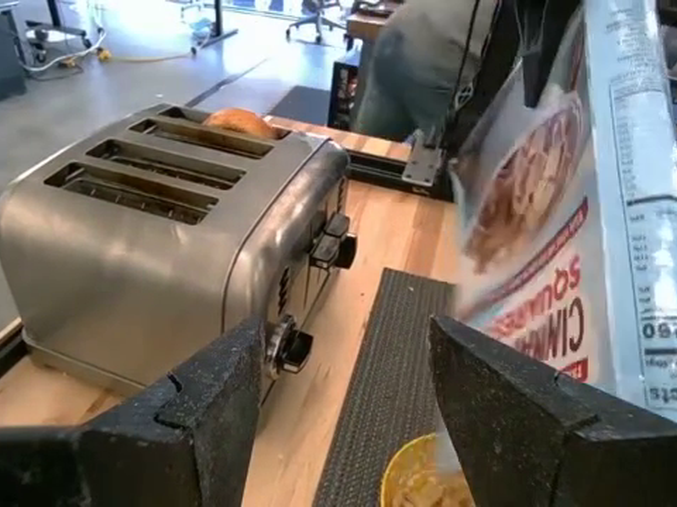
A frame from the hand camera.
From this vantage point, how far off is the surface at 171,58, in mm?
Depth: 3742 mm.
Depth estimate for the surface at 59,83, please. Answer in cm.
313.8 cm or so.
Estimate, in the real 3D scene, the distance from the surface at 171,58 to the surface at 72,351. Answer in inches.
I'd say 155.7 in.
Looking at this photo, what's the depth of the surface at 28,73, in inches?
Somewhere near 124.2 in.
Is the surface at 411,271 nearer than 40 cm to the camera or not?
no
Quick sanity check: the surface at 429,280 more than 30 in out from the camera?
no
